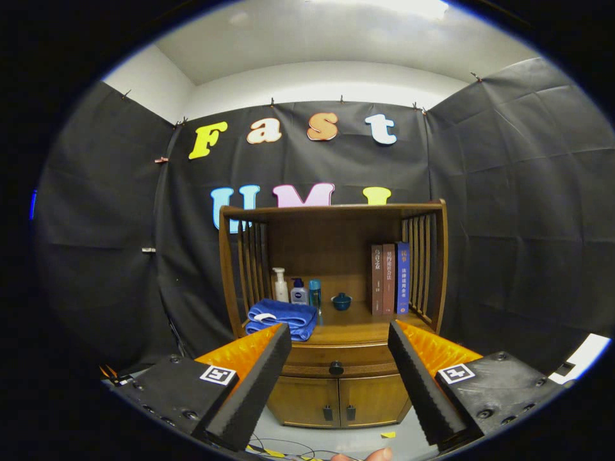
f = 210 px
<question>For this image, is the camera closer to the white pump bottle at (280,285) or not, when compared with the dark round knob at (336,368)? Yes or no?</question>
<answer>No</answer>
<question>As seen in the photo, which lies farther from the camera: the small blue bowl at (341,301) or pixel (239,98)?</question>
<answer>Pixel (239,98)</answer>
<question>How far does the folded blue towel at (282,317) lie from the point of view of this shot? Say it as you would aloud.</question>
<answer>Five hundred nine millimetres</answer>
